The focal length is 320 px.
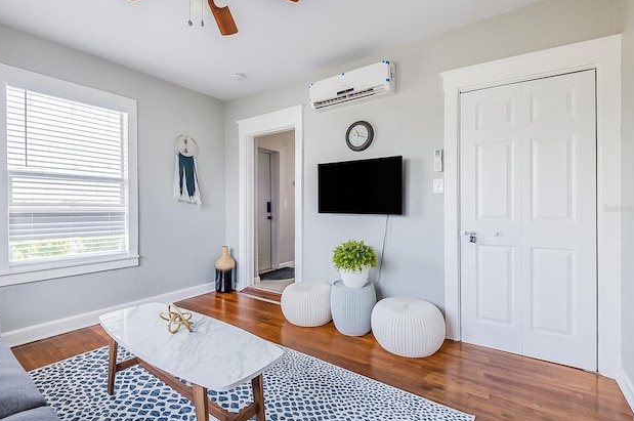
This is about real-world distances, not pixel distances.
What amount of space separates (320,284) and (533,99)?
234 centimetres

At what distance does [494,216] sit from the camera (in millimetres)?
2473

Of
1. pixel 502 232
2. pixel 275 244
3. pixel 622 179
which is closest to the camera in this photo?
pixel 622 179

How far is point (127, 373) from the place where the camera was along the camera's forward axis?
2.07m

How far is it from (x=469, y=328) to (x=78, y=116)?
390 centimetres

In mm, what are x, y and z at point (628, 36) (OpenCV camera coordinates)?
(1867, -1045, 1918)

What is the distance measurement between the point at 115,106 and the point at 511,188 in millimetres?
3663

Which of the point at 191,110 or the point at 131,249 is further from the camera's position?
the point at 191,110

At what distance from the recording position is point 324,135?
3.36 metres

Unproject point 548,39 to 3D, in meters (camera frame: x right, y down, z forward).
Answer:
(1.63, -1.21, 2.25)

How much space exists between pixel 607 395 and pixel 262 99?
13.0ft

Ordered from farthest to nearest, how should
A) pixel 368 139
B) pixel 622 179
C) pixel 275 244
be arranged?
pixel 275 244 > pixel 368 139 > pixel 622 179

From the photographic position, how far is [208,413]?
1355 mm

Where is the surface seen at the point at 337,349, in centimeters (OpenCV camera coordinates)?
(16, 109, 247)

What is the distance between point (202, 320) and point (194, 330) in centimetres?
16

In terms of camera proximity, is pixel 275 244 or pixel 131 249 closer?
pixel 131 249

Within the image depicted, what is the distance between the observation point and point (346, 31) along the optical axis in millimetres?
2596

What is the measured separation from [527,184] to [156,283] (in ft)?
12.1

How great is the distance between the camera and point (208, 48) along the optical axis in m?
2.83

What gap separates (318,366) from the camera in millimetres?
2209

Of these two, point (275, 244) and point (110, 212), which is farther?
point (275, 244)

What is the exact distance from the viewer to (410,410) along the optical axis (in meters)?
1.74

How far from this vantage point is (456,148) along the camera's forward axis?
2577mm
